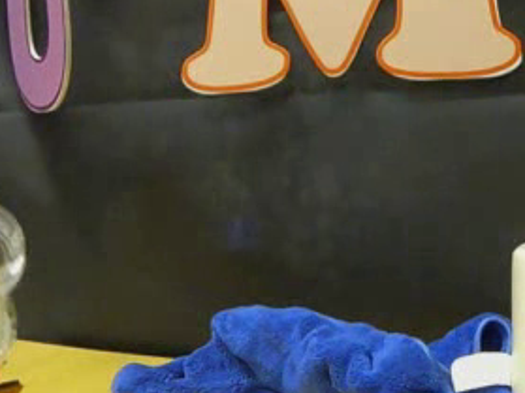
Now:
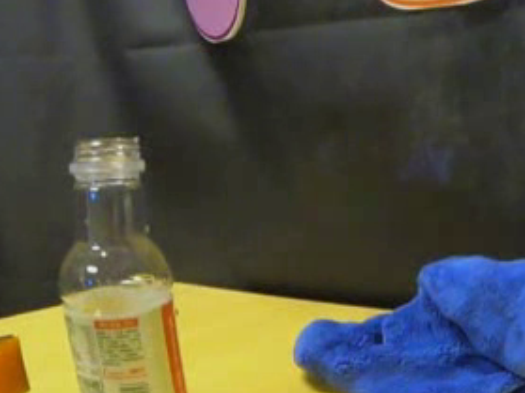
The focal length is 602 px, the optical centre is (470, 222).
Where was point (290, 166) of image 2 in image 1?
[101, 228]
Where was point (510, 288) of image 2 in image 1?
[283, 329]
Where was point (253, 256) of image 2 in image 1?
[68, 311]
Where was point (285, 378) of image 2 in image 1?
out of view
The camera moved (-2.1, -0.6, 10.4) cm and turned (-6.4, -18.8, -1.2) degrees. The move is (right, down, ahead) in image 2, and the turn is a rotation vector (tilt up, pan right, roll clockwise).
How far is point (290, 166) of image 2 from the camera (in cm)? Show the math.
In image 1: (101, 228)
Lens distortion: too large to triangulate
Depth ≈ 65.9 cm
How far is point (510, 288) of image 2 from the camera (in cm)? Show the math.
In image 1: (283, 329)
Lens distortion: too large to triangulate
Depth ≈ 40.0 cm
